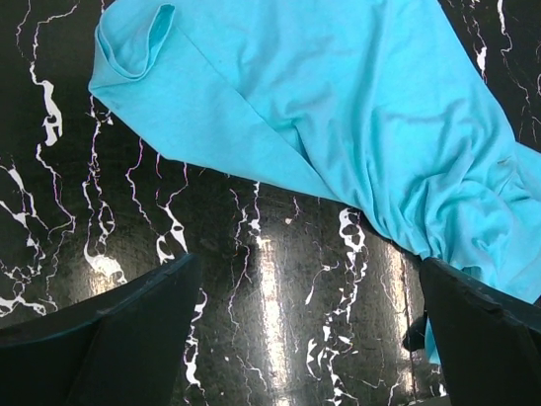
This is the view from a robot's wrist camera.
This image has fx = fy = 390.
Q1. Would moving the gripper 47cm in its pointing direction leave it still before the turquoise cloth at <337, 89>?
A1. no

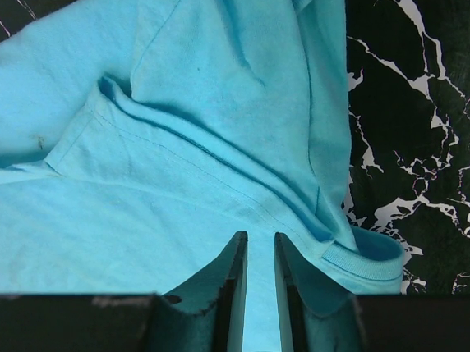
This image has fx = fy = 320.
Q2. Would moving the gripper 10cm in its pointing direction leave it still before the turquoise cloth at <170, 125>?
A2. no

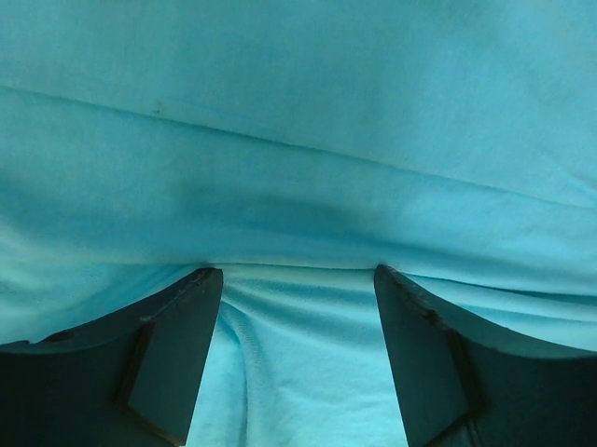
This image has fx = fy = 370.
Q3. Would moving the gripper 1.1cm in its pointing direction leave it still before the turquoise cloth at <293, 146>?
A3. yes

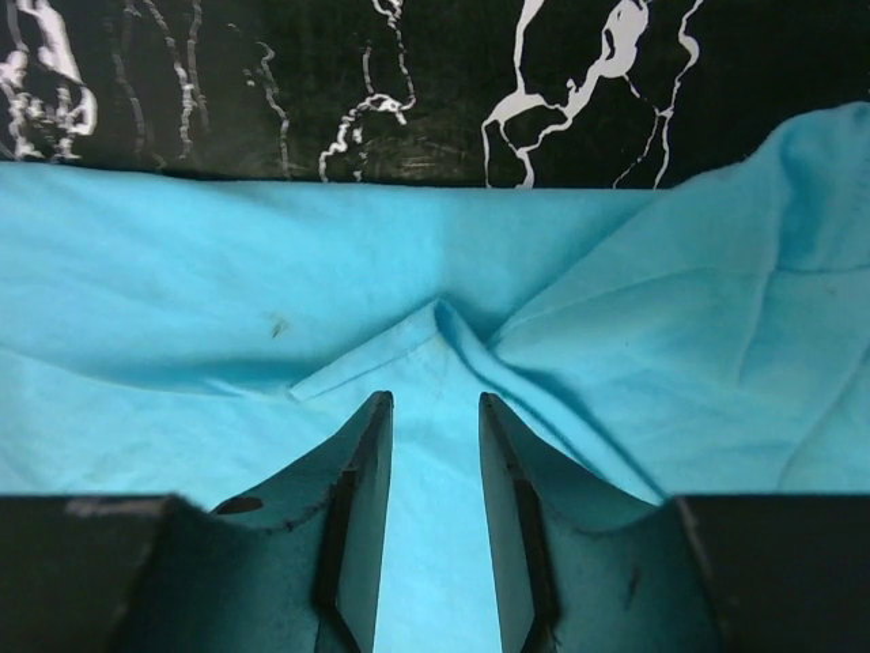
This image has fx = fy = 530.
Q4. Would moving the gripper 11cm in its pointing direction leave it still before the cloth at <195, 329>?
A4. no

